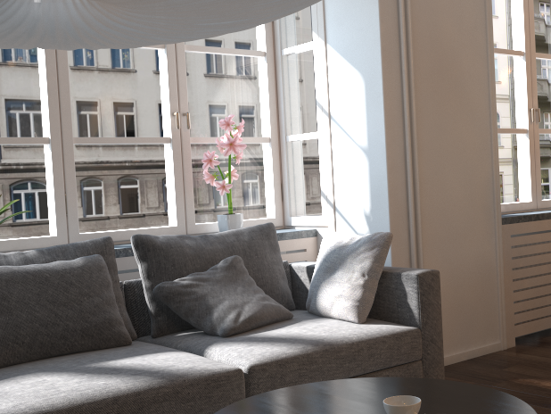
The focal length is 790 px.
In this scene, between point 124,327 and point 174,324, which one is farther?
point 174,324

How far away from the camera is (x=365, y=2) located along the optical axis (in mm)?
4265

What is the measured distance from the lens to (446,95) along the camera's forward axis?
4486 mm

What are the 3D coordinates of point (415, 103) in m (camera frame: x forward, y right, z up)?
(4.28, 0.76, 0.57)

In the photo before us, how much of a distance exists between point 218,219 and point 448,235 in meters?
1.33

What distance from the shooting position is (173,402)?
109 inches

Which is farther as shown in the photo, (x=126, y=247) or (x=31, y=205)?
(x=31, y=205)

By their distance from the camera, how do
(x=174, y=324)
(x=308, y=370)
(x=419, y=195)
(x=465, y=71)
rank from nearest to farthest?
(x=308, y=370) → (x=174, y=324) → (x=419, y=195) → (x=465, y=71)

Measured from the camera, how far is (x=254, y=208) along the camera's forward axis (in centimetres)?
5358

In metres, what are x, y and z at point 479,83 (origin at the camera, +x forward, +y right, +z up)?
(4.66, 1.22, 0.74)

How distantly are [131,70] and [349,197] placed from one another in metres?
50.5

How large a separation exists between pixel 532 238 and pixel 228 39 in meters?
50.4

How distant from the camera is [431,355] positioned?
140 inches

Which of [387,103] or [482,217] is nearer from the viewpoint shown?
[387,103]

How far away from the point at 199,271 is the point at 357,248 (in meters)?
0.76

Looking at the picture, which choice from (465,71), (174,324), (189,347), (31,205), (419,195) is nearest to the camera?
(189,347)

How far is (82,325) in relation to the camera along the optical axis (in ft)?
10.7

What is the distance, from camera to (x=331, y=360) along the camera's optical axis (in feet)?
10.5

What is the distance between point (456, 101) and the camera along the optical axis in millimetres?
4534

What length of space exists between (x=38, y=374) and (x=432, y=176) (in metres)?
2.43

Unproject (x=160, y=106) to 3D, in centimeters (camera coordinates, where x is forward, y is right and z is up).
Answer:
(5330, -763, 667)

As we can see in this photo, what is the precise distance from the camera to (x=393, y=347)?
11.2 ft

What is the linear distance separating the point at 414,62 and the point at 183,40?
2517 millimetres
